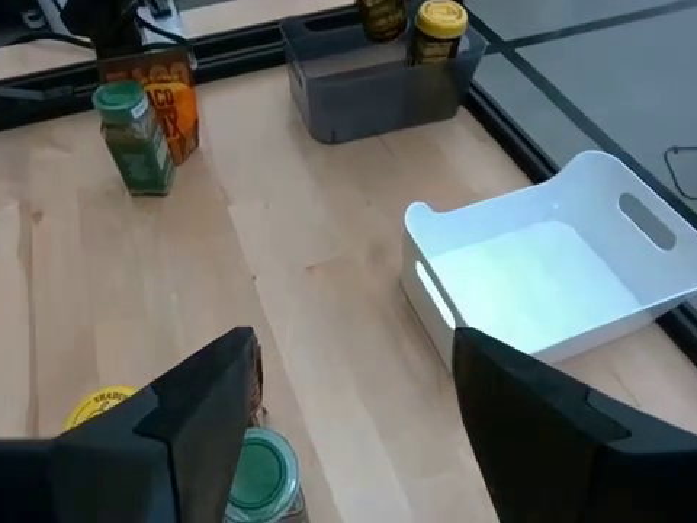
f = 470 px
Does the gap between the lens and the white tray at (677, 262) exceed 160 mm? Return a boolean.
true

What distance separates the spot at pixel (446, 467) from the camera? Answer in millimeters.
From the viewpoint of this photo, the spot at pixel (446, 467) is 333 mm away.

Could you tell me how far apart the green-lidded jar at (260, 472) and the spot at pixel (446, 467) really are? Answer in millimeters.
The spot at pixel (446, 467) lies at a distance from the green-lidded jar at (260, 472) of about 160 mm.

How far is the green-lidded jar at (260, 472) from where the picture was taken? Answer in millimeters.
From the lens, the green-lidded jar at (260, 472) is about 224 mm away.

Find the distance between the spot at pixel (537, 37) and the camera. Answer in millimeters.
The z-distance from the camera to the spot at pixel (537, 37) is 2244 mm.

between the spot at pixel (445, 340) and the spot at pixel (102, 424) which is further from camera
Out of the spot at pixel (445, 340) and the spot at pixel (102, 424), the one further from the camera is the spot at pixel (445, 340).

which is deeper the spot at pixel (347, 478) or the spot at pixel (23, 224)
Checking the spot at pixel (347, 478) against the spot at pixel (23, 224), the farther from the camera turns out to be the spot at pixel (23, 224).

